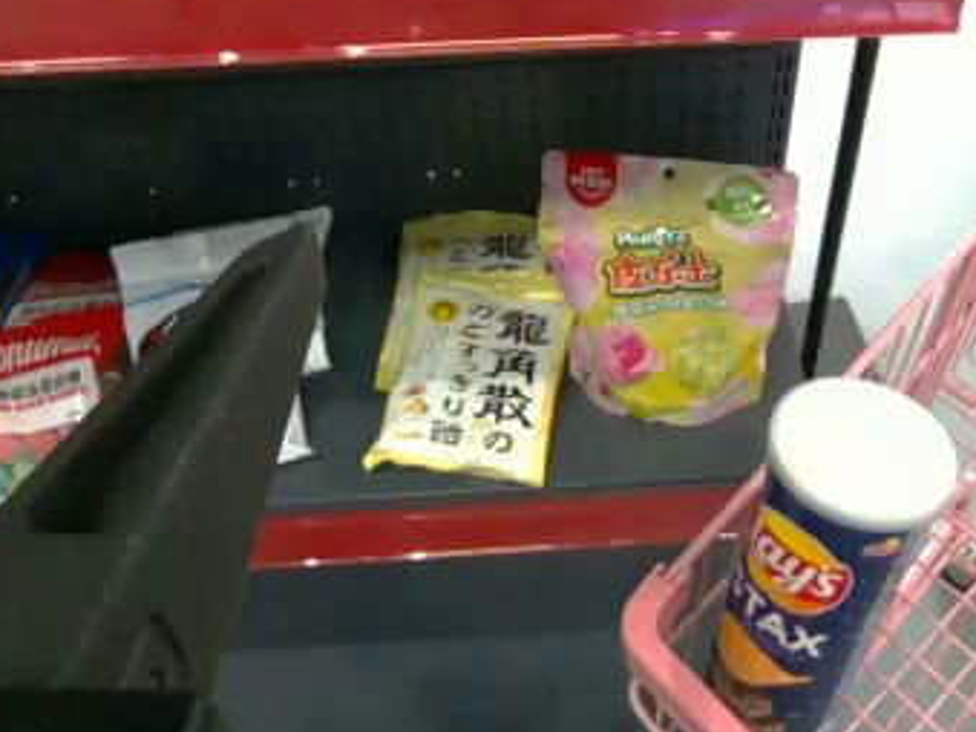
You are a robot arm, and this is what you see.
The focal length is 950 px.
[request] how wide would u say the pale plastic lid at x=862, y=451 is
Answer in cm.
[reply] Approximately 6.5 centimetres
[request] From this vantage point, how far off is the pale plastic lid at x=862, y=451 in cm?
[reply] Approximately 32.7 centimetres
